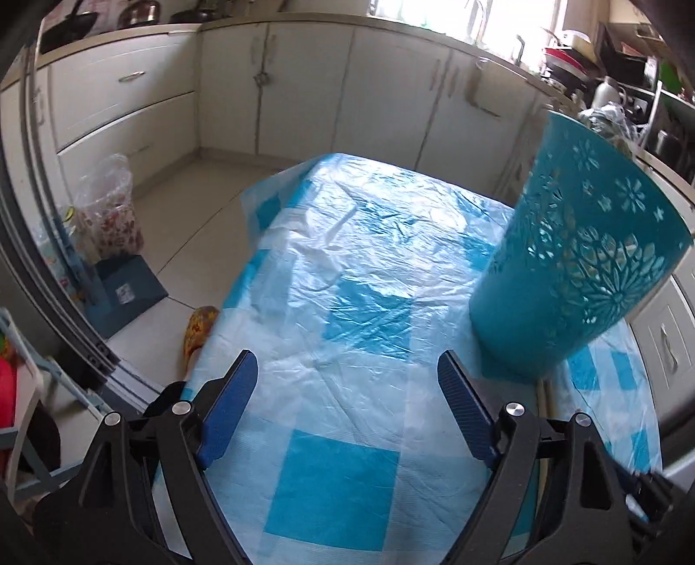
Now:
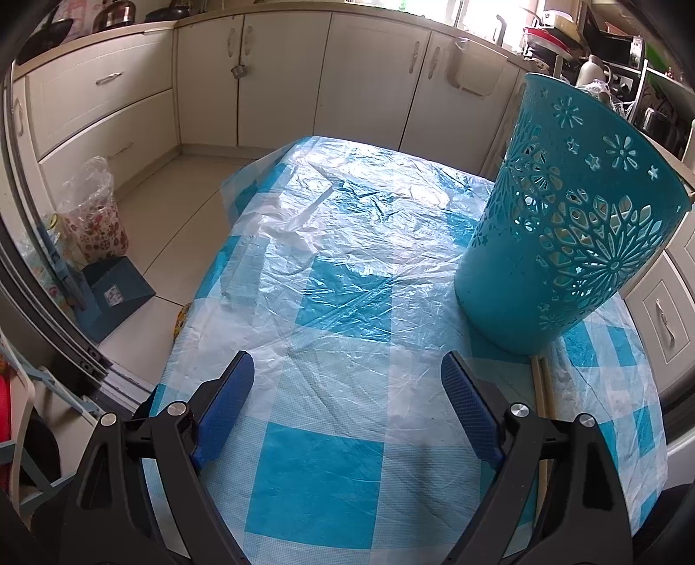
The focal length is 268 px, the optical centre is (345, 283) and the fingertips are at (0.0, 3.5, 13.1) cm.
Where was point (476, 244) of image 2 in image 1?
[492, 271]
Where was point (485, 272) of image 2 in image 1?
[499, 298]
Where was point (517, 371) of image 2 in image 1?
[523, 391]
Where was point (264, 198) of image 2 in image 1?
[290, 213]
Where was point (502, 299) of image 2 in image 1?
[513, 324]
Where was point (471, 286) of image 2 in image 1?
[485, 310]
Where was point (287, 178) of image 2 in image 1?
[313, 195]
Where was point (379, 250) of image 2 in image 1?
[400, 271]
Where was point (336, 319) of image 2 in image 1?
[359, 335]
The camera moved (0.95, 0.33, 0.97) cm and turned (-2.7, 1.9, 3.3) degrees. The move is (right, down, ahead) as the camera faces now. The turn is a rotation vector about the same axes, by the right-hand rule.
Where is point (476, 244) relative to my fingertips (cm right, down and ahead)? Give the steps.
In image 1: (492, 271)
Lens distortion: too large to triangulate
Estimated depth ~ 15.7 cm
Right of the camera ~ 8.4 cm
Down from the camera ~ -2.5 cm
Offset = (right, down, depth) - fingertips = (8.4, -2.5, 15.7) - (0.0, 3.5, 13.1) = (8.4, -6.0, 2.6) cm
If I closed now, would that point be between the fingertips? no
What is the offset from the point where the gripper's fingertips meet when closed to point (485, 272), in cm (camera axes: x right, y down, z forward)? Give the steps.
In image 1: (499, 298)
Lens distortion: too large to triangulate
Estimated depth ~ 14.4 cm
Right of the camera ~ 8.4 cm
Down from the camera ~ -0.6 cm
Offset = (right, down, depth) - fingertips = (8.4, -0.6, 14.4) - (0.0, 3.5, 13.1) = (8.4, -4.1, 1.3) cm
If I closed now, would that point be between the fingertips? no
